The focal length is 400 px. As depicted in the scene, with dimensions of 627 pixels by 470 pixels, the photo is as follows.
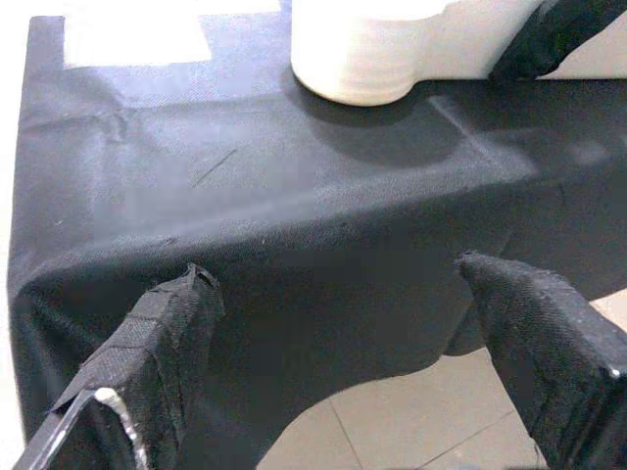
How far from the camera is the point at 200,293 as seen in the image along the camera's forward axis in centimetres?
9.1

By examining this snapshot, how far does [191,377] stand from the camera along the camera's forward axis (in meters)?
0.082

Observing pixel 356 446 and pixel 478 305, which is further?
pixel 356 446

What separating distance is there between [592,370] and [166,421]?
7.2 centimetres

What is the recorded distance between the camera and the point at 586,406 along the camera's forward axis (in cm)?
6.2

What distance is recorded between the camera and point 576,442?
64 millimetres

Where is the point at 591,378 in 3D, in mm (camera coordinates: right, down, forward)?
(42, 22, 61)

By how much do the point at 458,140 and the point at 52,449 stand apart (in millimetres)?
211

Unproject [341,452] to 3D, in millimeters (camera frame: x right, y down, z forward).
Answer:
(45, 425, 782)

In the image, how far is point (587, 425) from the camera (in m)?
0.062

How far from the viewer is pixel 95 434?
2.33 inches

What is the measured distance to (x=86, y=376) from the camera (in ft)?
0.204

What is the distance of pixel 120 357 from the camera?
6.4 centimetres

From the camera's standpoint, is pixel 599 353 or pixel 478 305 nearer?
pixel 599 353

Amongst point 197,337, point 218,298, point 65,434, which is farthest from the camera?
point 218,298

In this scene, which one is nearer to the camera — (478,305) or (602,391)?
(602,391)

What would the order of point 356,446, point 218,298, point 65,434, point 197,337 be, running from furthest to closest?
point 356,446 → point 218,298 → point 197,337 → point 65,434

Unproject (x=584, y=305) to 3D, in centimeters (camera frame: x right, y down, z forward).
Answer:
(4.8, 1.2, 7.2)

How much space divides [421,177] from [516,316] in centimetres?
11.5

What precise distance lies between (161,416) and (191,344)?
1.6cm

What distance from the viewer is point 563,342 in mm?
67
